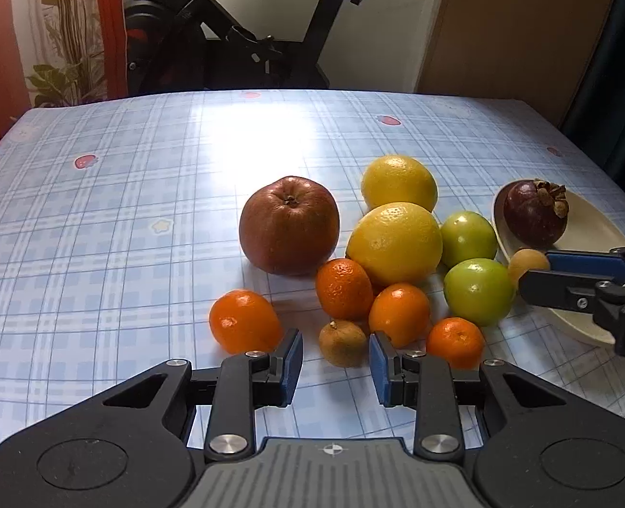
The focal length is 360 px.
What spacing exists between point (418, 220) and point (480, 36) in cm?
54.5

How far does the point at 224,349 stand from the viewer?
200mm

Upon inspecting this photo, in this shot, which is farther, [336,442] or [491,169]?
[491,169]

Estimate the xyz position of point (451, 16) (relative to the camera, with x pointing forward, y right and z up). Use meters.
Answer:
(0.521, 0.245, 0.435)

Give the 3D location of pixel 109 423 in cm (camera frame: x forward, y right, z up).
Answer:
(6.2, -4.4, -3.6)

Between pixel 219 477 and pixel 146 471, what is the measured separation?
0.045ft

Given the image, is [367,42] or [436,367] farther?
[367,42]

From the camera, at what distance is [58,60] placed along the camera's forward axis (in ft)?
2.167

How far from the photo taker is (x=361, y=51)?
1196 millimetres

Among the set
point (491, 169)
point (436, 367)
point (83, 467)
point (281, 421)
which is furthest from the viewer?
point (491, 169)

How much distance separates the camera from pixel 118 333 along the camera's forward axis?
0.680ft

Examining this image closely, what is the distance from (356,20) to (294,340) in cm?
131.6

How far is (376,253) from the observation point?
0.751 ft

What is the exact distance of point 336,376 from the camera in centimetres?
20.6

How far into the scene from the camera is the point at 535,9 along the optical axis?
45.3 cm

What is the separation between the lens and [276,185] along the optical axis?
0.232 metres

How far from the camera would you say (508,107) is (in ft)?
1.809

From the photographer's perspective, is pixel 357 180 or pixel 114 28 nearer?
pixel 357 180

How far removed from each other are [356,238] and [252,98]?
0.293m

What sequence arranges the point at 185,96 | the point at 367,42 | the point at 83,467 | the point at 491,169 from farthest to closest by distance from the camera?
1. the point at 367,42
2. the point at 185,96
3. the point at 491,169
4. the point at 83,467

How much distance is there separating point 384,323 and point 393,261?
0.134 feet

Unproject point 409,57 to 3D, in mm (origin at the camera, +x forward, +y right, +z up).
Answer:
(1182, 356, 743)

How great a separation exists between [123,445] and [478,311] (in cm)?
21.5
